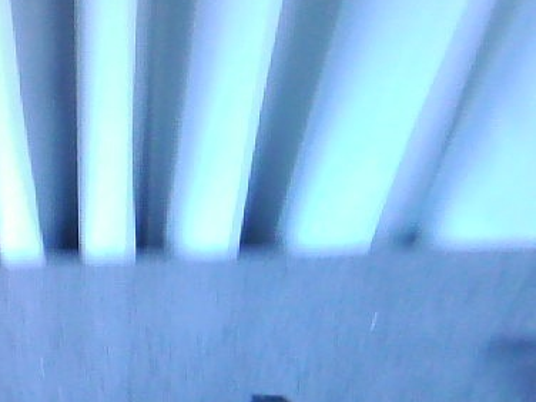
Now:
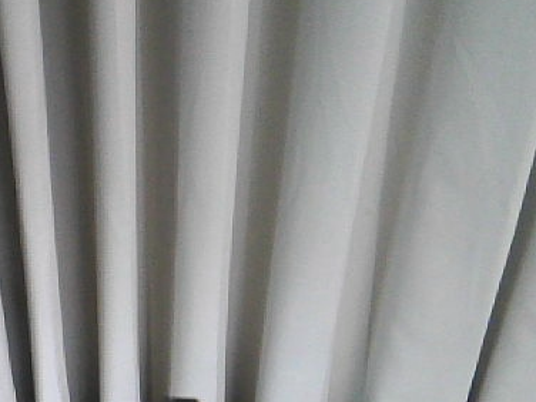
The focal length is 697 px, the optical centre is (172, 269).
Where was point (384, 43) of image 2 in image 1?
out of view
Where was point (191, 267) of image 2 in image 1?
[218, 9]
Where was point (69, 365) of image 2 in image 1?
[32, 150]
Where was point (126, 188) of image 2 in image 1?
out of view
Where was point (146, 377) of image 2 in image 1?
[140, 172]
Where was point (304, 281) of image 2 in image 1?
[386, 44]
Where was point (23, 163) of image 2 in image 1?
out of view
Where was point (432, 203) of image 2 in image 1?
out of view
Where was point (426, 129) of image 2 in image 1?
out of view
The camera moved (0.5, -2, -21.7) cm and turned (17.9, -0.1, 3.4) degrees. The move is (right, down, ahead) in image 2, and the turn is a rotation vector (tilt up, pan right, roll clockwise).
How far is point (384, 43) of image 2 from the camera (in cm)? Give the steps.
Match in image 1: out of view, so can't triangulate
Depth by eye: about 59.4 cm
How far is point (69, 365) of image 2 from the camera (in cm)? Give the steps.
Match in image 1: (32, 150)
Lens distortion: small
With the camera's turn undone = (32, 150) rotated by (-17.9, 0.1, -3.4) degrees = (33, 378)
Shift in x = 33 - 69 = -36 px
Pixels from centre = 33 - 172 = -139 px
Depth = (focal length * move right - pixels from centre * move ahead) / shift = (697 * 0.5 - (-139) * (-21.7)) / (-36) = (348.5 - 3016.3) / (-36) = -2667.8 / (-36) = 74.1 cm
